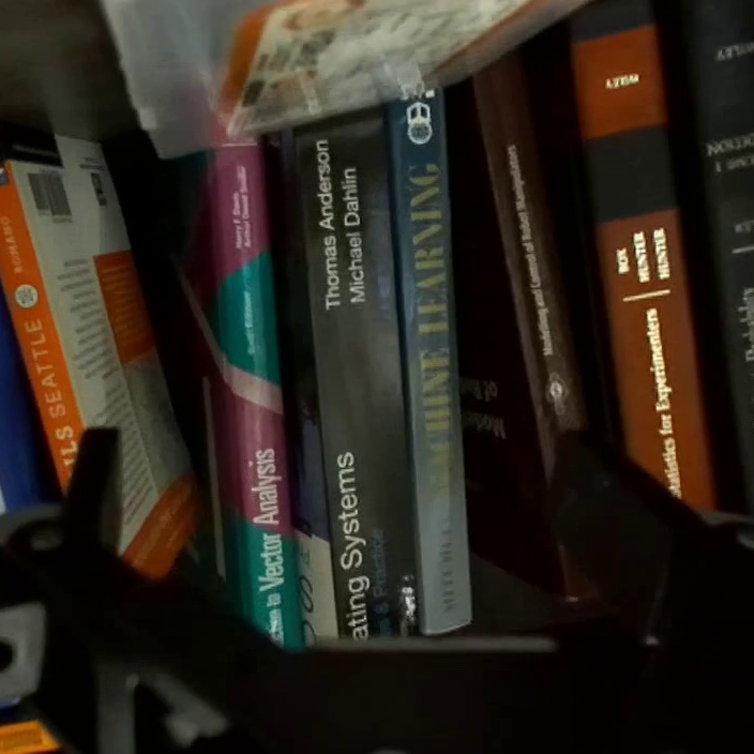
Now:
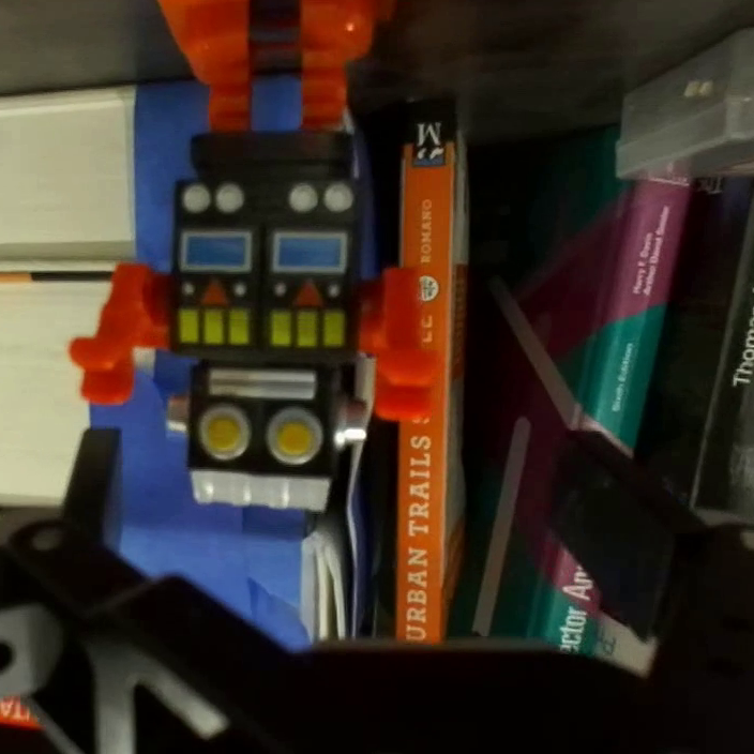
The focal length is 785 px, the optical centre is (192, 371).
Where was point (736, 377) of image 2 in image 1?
[327, 302]
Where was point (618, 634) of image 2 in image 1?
[312, 545]
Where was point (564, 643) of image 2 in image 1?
[269, 566]
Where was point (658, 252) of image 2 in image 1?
[247, 208]
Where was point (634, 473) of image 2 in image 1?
on the gripper
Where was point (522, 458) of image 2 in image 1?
[211, 413]
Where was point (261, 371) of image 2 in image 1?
out of view
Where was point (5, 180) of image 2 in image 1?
out of view
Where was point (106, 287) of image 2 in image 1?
out of view
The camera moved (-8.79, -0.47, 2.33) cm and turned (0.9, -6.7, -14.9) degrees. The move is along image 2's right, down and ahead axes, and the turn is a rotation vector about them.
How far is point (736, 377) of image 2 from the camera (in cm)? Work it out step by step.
In image 1: (327, 302)
Lens distortion: small
Without the rotation = (327, 302) rotated by (-0.9, 6.7, 14.9) degrees = (435, 363)
Shift in x = 435 - 736 = -301 px
Pixels from centre = 435 - 192 = 243 px
Depth = (focal length * move right - pixels from centre * move ahead) / shift = (785 * (-8.79) - 243 * 2.33) / (-301) = (-6900.15 - 566.19) / (-301) = -7466.34 / (-301) = 24.8 cm
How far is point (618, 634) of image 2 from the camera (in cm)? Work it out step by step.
In image 1: (312, 545)
Lens distortion: small
Without the rotation = (312, 545) rotated by (-0.9, 6.7, 14.9) degrees = (355, 600)
Shift in x = 355 - 618 = -263 px
Pixels from centre = 355 - 192 = 163 px
Depth = (focal length * move right - pixels from centre * move ahead) / shift = (785 * (-8.79) - 163 * 2.33) / (-263) = (-6900.15 - 379.79) / (-263) = -7279.94 / (-263) = 27.7 cm
